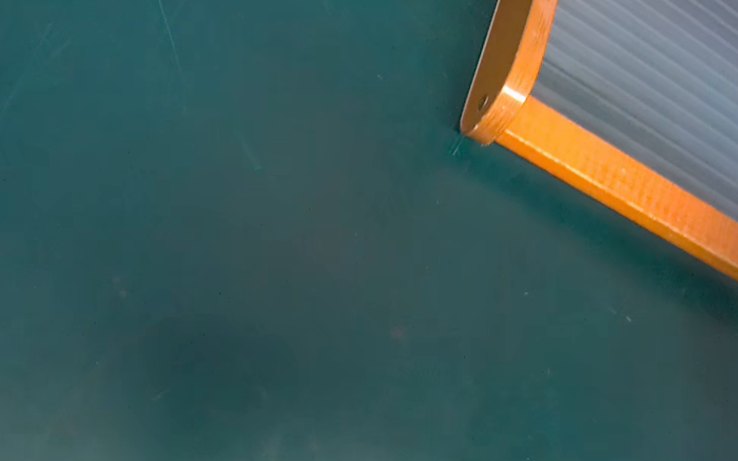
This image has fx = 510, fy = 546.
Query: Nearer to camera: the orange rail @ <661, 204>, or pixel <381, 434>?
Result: Pixel <381, 434> is closer to the camera.
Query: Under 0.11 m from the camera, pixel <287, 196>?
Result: no
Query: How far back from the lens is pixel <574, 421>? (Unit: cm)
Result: Around 22.0 cm.
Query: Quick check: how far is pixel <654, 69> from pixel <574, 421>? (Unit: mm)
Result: Somewhere around 166 mm.
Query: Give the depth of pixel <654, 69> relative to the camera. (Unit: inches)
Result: Estimated at 10.8 in.
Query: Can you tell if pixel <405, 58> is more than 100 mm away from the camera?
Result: yes
